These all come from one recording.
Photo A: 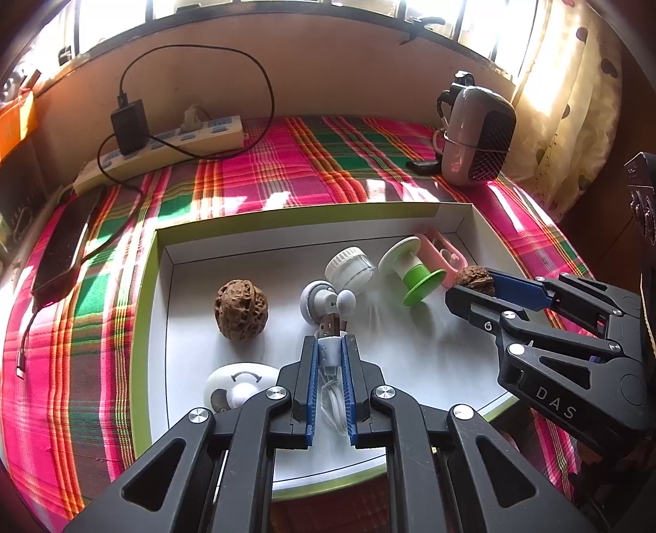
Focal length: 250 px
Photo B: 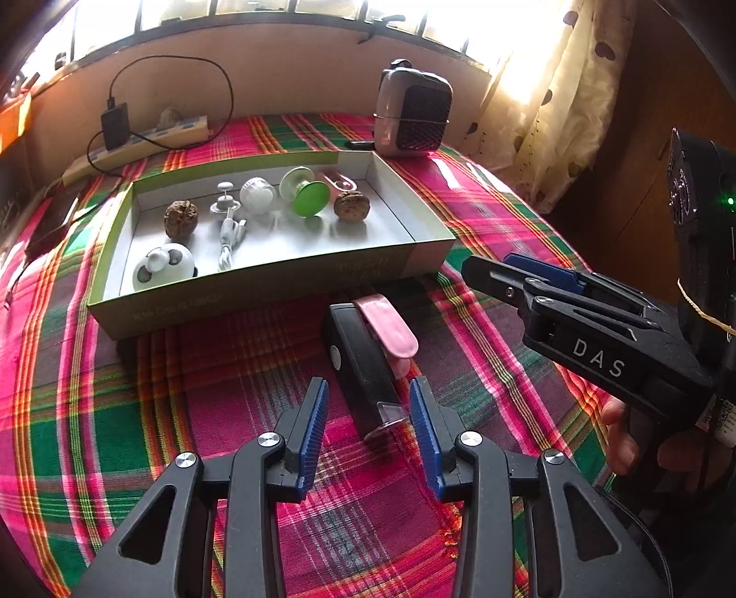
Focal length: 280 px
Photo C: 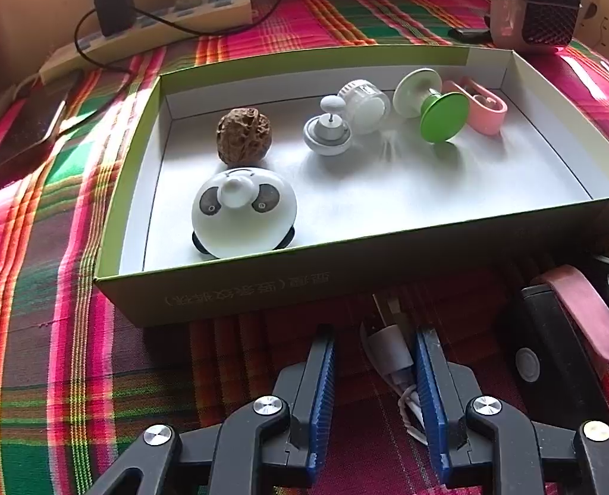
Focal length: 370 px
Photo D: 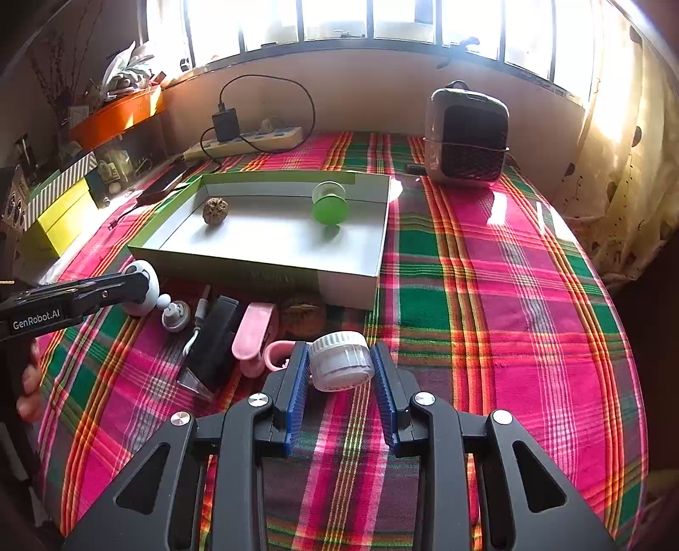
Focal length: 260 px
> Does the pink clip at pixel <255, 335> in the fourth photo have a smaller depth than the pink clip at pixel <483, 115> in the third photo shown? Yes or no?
Yes.
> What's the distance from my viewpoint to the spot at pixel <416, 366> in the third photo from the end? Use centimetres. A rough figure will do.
Approx. 16 cm.
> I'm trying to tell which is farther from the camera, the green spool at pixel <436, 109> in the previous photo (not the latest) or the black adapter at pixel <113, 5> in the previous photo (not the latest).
The black adapter.
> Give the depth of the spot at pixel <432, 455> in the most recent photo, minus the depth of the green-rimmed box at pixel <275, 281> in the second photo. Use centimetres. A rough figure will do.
-9 cm.
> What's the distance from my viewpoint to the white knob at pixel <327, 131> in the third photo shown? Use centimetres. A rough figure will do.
Approx. 17 cm.
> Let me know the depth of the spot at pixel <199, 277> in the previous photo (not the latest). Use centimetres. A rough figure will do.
Approx. 11 cm.
